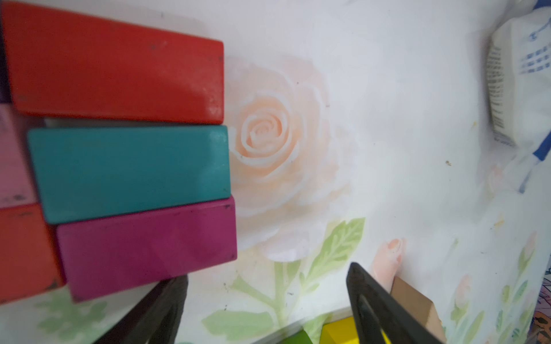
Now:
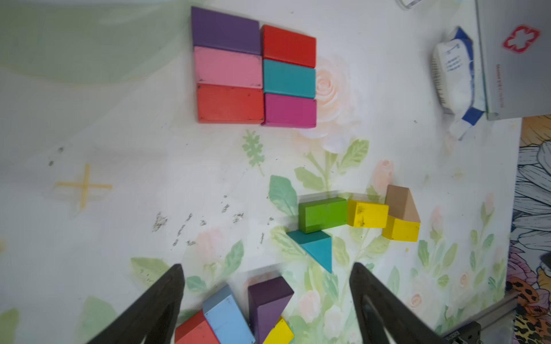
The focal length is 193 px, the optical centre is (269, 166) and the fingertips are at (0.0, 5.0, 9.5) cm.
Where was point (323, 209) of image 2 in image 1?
out of view
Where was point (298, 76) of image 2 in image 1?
[171, 153]
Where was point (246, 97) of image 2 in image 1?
out of view
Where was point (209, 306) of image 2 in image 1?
out of view
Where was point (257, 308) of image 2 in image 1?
out of view
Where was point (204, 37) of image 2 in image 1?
out of view
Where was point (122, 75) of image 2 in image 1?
out of view
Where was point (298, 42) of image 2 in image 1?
[159, 59]
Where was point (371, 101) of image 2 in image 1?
[372, 145]
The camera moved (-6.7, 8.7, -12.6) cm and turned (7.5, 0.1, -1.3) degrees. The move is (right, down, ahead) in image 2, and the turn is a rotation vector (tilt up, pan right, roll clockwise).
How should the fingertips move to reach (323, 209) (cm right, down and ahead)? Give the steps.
In image 1: out of view, so can't triangulate
Depth by eye: about 22.0 cm
Right of the camera: about 6.2 cm
Down from the camera: about 4.6 cm
Offset = (right, down, depth) - fingertips = (6.2, 4.6, 22.0) - (0.0, 5.0, 9.5) = (6.2, -0.4, 12.5) cm
Between the fingers? no
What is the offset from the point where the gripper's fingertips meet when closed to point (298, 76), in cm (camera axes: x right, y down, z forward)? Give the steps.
In image 1: (171, 153)
Lens distortion: small
Corrected for the turn = (171, 153) rotated by (-7.5, -0.1, 1.3) degrees = (171, 176)
Disparity in x = 171 - 298 = -127 px
Pixels from centre = 171 - 269 = -98 px
Depth = (focal length * move right - pixels from centre * move ahead) / disparity = (193 * (-6.7) - (-98) * (-12.6)) / (-127) = (-1293.1 - 1234.8) / (-127) = -2527.9 / (-127) = 19.9 cm
Right of the camera: about 3.0 cm
Down from the camera: about -8.6 cm
Offset = (right, down, depth) - fingertips = (3.0, -8.6, 19.9) - (0.0, 5.0, 9.5) = (3.0, -13.6, 10.4) cm
Between the fingers? no
